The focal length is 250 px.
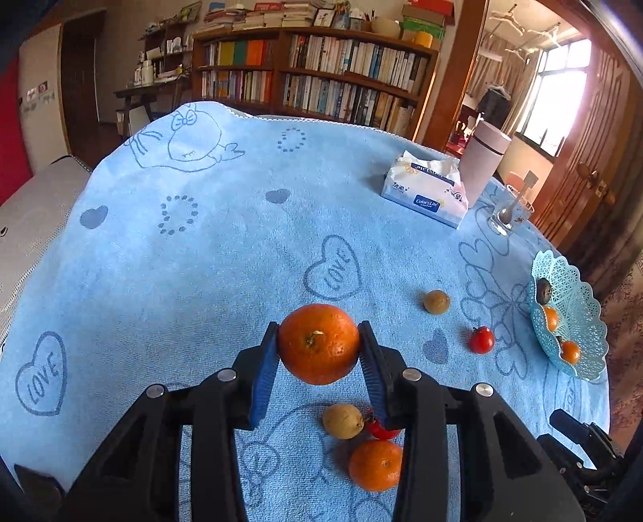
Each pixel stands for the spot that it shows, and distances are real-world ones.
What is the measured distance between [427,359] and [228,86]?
187.2 cm

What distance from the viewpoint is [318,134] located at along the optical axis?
41.5 centimetres

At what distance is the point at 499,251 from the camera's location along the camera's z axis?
31.8 cm

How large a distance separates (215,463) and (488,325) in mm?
288

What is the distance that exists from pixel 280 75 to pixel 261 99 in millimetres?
227

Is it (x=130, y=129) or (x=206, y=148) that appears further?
(x=130, y=129)

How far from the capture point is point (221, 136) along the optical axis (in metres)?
0.35

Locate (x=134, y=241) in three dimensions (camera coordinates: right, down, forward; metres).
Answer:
(-0.187, -0.023, 0.198)

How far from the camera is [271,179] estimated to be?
0.32 meters

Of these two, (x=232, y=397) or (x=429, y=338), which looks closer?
(x=232, y=397)

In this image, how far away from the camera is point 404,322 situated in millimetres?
218

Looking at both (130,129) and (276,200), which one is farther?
(130,129)

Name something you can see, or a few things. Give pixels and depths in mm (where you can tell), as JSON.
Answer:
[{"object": "brown fruit", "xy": [343, 420], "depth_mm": 137}, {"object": "tomato", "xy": [382, 429]}]

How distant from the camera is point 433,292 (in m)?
0.22

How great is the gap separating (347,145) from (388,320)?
1.096 ft

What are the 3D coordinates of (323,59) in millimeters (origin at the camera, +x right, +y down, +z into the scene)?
(23, -1095, 981)

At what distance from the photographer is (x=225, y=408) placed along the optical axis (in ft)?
0.20

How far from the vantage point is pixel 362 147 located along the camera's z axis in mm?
418
